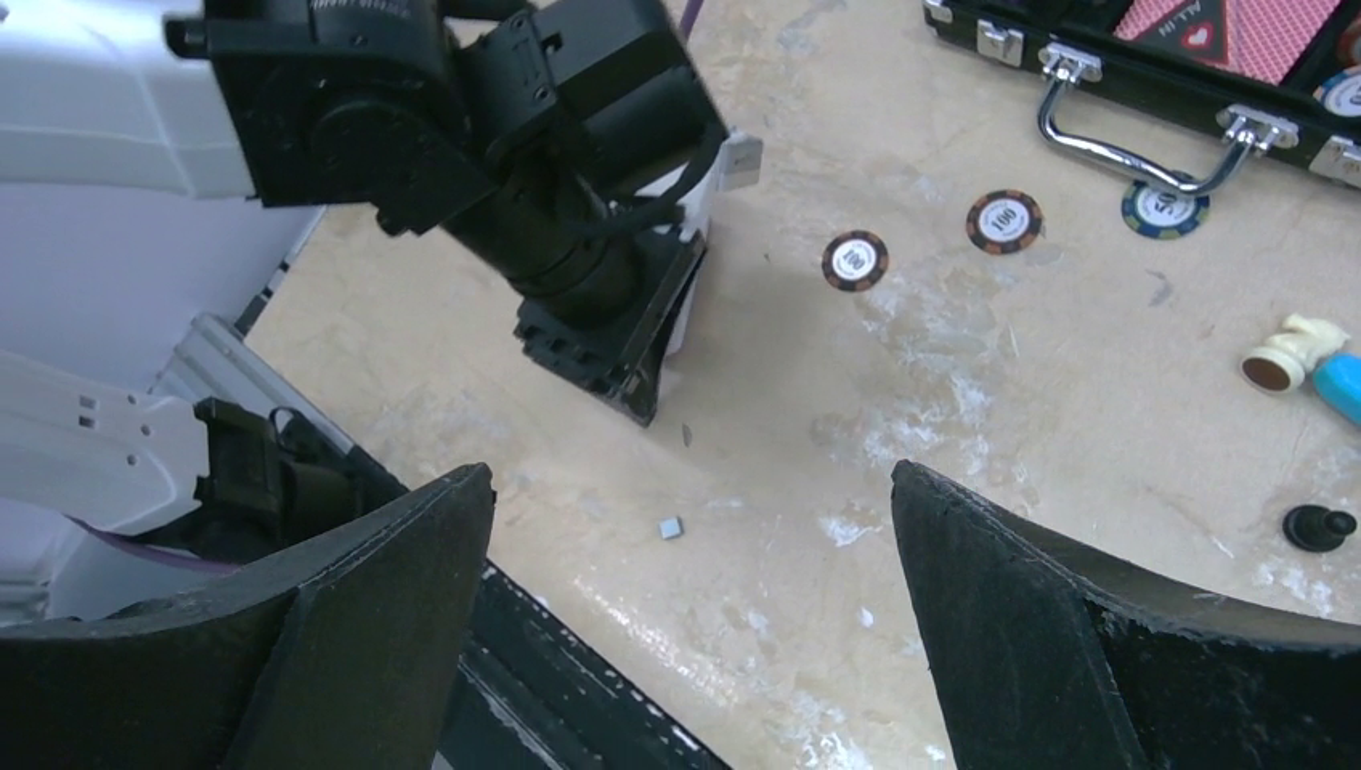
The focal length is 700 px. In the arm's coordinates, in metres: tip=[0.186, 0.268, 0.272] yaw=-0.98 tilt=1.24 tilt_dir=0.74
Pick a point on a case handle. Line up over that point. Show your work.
Case handle: at (1259, 132)
Going straight down, the gripper lands at: (878, 619)
Gap right in the image ≈ 0.211 m
Gap up in the image ≈ 0.212 m
Image right, in the arm's axes = (cos(yaw), sin(yaw)) = (cos(-0.98), sin(-0.98)) = (0.557, -0.830)
Image up, in the arm's axes = (-sin(yaw), cos(yaw)) = (0.830, 0.557)
Move = gap right × image right + gap up × image up = 0.211 × (0.557, -0.830) + 0.212 × (0.830, 0.557) = (0.293, -0.057) m
New position = tip + move = (0.186, 0.268) + (0.293, -0.057) = (0.479, 0.211) m
Length of the move = √(0.293² + (-0.057)²) = 0.298 m
Already lined up (within 0.02 m)? 0.298 ≥ 0.02, so no
